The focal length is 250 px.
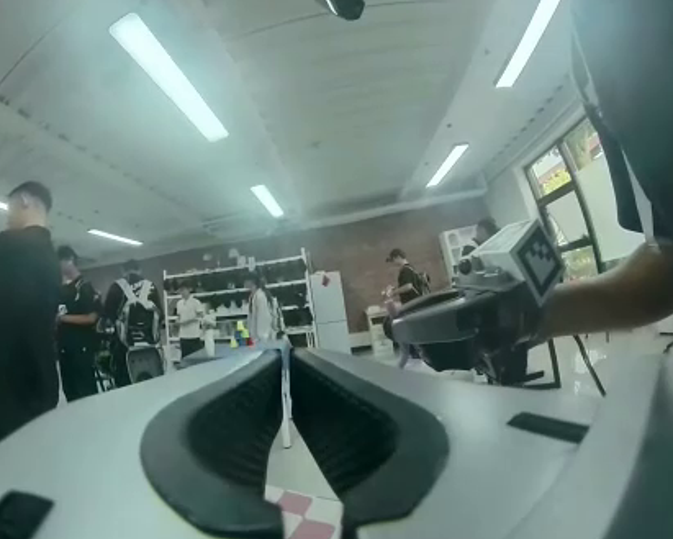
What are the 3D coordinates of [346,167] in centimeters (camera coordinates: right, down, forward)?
(17.5, -142.0, 333.4)

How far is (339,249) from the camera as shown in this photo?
14.922 ft

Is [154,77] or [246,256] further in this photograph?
[246,256]

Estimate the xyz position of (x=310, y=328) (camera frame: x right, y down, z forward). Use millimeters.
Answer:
(-416, 991, 4129)

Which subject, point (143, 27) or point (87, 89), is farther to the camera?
point (87, 89)

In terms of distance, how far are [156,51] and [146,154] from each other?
1.664 meters

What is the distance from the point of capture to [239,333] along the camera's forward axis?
7.310 feet

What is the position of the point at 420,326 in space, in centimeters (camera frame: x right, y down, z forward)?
(7.4, 5.1, 22.3)

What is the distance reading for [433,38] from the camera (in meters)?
1.434

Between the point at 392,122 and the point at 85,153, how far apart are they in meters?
3.440

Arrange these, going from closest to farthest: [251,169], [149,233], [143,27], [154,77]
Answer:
[143,27] < [154,77] < [251,169] < [149,233]

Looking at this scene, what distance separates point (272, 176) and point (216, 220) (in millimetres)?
1866

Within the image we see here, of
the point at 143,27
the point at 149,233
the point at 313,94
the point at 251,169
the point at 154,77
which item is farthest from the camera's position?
the point at 149,233

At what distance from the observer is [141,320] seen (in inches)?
66.17

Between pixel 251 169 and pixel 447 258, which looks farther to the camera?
pixel 447 258

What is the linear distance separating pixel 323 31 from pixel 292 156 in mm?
1622

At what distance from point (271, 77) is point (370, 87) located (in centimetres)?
92.2

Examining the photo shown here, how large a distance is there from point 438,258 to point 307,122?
11.552 feet

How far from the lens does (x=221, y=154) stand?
2.402m

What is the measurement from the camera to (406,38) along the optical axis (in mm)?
1417

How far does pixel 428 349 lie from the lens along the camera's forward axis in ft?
0.782

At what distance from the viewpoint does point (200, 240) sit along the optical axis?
4.318 m

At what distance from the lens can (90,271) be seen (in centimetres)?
390.7
